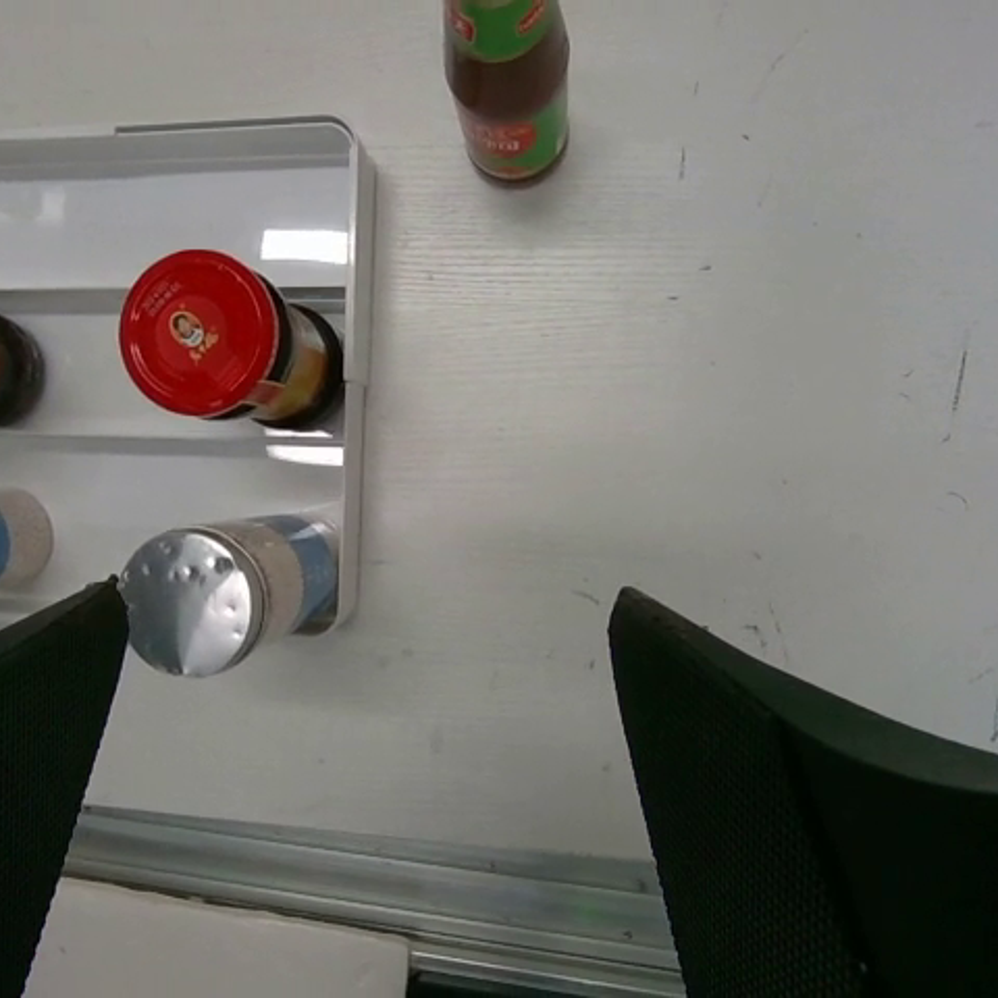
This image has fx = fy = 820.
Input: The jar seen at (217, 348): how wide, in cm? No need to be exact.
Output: 6 cm
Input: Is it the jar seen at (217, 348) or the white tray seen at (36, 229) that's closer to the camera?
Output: the jar
